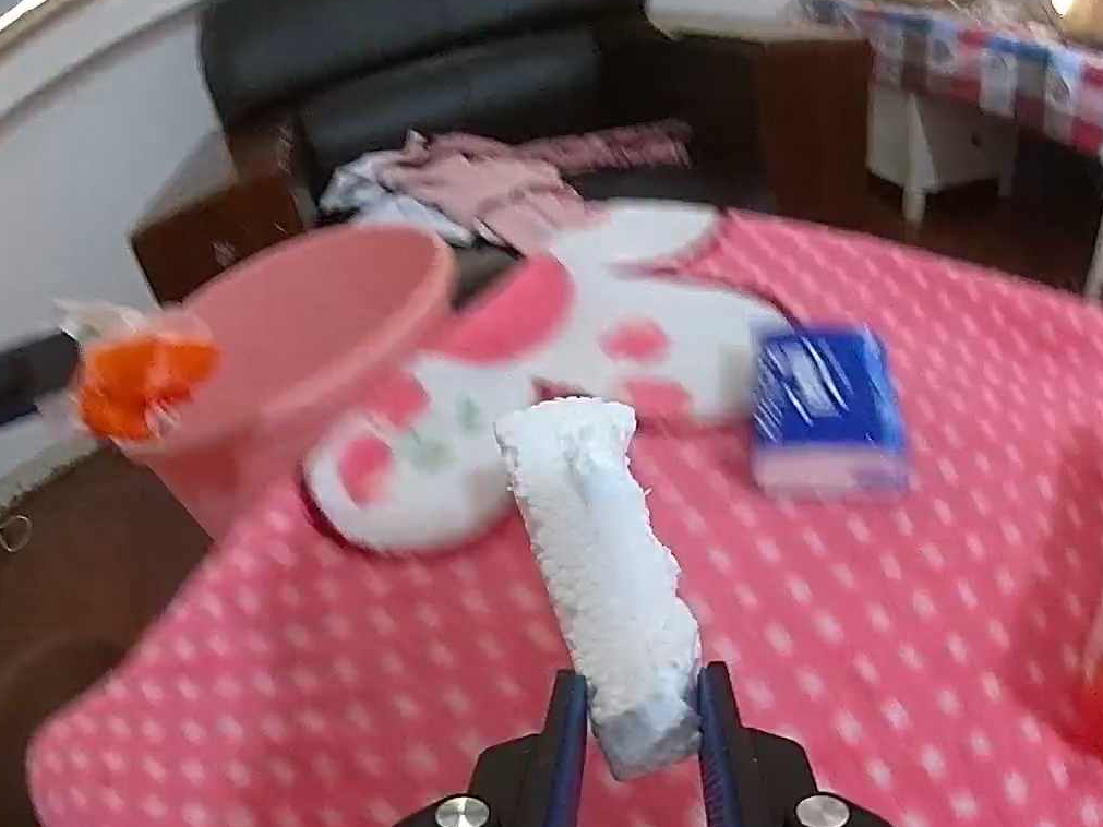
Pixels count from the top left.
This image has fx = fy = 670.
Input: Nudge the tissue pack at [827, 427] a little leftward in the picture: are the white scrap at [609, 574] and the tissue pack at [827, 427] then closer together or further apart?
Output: closer together
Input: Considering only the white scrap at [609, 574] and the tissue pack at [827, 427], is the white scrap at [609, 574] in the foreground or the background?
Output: the foreground
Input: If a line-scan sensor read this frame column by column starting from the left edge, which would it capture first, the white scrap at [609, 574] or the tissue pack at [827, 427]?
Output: the white scrap
